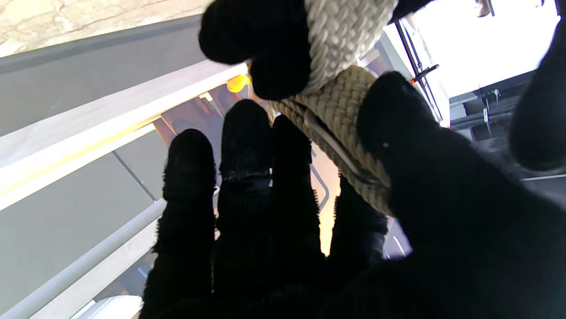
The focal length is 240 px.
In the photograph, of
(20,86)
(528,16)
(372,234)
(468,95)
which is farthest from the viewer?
(468,95)

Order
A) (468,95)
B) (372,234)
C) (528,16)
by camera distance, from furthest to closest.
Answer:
(468,95)
(528,16)
(372,234)

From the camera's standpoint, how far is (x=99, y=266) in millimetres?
278

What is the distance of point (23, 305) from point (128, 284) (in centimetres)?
9.1

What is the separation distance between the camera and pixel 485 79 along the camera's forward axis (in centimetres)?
349.5

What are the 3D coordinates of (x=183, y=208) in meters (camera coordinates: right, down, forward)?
(-0.044, 0.022, 0.108)

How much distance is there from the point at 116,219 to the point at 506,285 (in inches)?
14.19

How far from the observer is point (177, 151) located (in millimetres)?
104

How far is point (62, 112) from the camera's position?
0.966 ft

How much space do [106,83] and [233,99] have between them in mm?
196

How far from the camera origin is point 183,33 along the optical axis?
42.7cm

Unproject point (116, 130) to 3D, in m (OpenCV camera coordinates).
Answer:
(-0.224, -0.039, 0.325)

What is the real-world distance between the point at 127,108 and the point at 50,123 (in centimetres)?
8.5

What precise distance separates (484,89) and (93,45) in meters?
5.12

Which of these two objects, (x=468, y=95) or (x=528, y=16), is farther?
(x=468, y=95)

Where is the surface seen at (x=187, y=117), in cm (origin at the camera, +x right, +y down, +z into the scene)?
(-15.4, -6.8, 39.0)

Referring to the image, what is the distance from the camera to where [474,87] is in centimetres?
368.3

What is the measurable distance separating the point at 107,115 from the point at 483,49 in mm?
4124

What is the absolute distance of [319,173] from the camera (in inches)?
21.99

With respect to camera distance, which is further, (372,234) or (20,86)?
(20,86)

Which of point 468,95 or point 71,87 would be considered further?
point 468,95

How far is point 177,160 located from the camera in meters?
0.10

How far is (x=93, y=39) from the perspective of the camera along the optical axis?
0.33 meters
